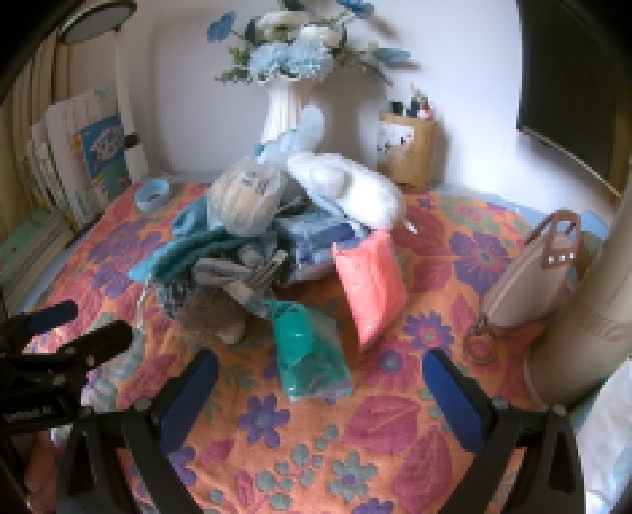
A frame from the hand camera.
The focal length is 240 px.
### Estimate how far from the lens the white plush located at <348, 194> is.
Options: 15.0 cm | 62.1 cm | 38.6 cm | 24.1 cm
15.0 cm

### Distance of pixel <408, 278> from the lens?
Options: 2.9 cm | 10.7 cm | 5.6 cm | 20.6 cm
20.6 cm

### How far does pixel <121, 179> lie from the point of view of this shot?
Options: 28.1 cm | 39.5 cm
39.5 cm

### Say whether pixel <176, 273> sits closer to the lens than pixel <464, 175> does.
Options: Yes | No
Yes

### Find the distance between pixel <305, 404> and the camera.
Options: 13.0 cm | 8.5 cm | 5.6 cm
13.0 cm

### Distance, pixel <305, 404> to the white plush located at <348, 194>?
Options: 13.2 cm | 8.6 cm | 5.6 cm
13.2 cm

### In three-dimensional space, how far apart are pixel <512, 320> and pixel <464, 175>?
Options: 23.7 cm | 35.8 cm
35.8 cm

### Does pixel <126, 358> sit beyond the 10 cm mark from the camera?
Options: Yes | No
Yes

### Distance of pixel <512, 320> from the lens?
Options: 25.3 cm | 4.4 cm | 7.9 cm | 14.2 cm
14.2 cm

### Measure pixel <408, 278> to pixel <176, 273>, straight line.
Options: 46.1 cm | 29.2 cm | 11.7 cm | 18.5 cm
18.5 cm

